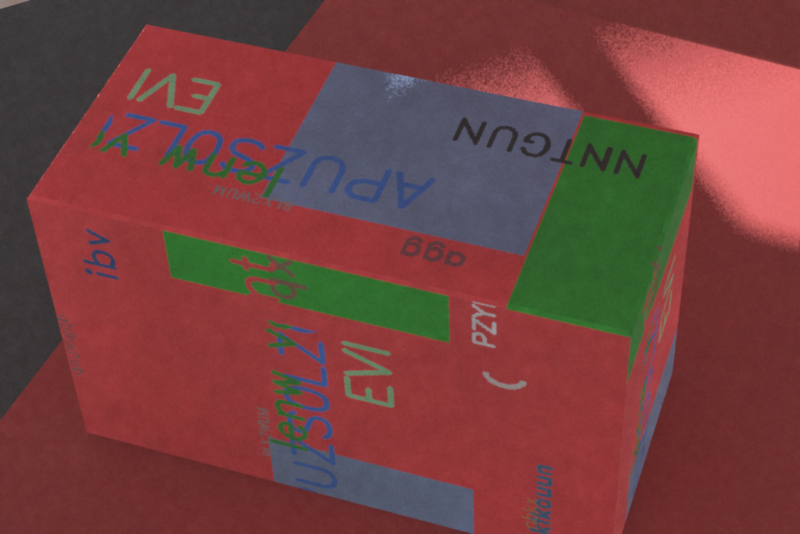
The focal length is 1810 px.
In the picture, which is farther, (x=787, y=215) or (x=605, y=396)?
(x=787, y=215)

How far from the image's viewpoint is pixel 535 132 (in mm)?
380

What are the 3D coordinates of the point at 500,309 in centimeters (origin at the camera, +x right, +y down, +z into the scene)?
(1.9, 0.8, 34.8)

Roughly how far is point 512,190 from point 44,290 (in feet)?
0.540

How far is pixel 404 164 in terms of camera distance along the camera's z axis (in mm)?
375

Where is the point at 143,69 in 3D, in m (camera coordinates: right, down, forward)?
(-0.057, -0.043, 0.399)

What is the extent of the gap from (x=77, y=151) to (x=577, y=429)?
0.119 m

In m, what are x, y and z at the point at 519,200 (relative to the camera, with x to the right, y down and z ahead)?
(0.024, -0.013, 0.366)

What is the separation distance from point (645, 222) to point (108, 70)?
23.3 centimetres

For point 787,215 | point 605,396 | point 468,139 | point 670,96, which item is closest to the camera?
point 605,396

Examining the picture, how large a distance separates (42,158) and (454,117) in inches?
6.88

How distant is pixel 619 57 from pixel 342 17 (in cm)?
8.3

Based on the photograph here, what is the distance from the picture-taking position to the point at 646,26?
19.1cm

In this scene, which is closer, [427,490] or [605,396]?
[605,396]

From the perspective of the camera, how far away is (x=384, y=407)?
38.2 cm

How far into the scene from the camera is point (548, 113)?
0.384m

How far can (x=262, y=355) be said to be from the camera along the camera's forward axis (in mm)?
384

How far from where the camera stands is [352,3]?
0.539 meters

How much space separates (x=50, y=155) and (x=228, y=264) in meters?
0.169

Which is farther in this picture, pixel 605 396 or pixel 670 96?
pixel 670 96

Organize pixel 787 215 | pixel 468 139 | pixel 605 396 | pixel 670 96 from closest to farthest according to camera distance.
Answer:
pixel 605 396, pixel 468 139, pixel 787 215, pixel 670 96

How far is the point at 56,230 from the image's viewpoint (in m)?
0.377

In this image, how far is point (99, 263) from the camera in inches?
14.96
